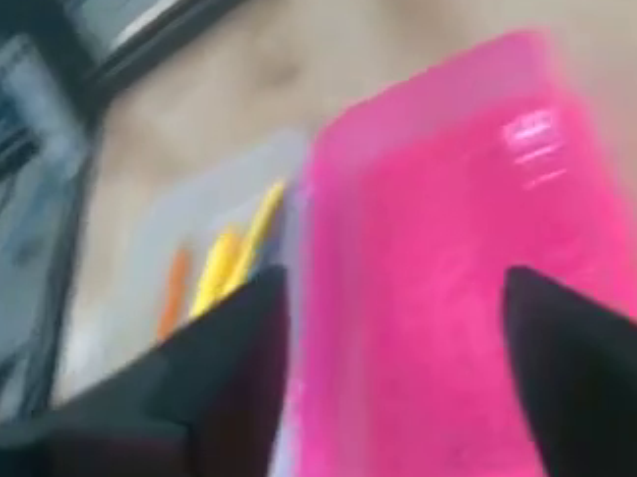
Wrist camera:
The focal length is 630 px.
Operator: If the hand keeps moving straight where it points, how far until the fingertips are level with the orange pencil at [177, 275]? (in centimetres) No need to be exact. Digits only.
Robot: 26
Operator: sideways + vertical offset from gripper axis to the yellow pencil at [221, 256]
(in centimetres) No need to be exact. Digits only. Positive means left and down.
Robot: [+8, +11]
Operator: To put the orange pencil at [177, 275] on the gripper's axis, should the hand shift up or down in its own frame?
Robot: down
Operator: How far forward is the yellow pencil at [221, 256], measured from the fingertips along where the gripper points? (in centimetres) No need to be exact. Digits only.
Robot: 24
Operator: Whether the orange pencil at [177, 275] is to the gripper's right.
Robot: No.
